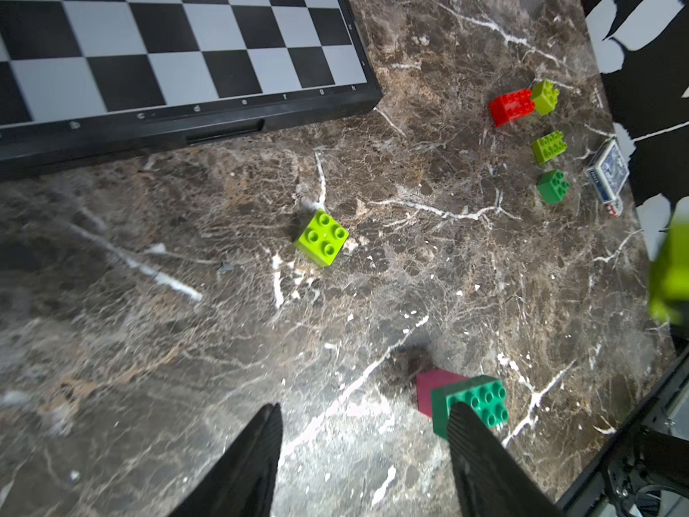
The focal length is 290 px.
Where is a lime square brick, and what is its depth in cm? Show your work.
Position in the image: (322, 238)
Edges: (309, 257), (336, 221)
Apparent size = √((336 - 309)² + (257 - 221)²) = 45 px
Real size ≈ 3.5 cm
Depth = focal length · real size / apparent size = 290 · 3.5 / 45 = 22.6 cm
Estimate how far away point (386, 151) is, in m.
0.295
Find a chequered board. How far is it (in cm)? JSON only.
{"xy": [50, 60], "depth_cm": 15.9}
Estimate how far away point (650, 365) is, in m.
0.495
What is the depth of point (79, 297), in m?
0.173
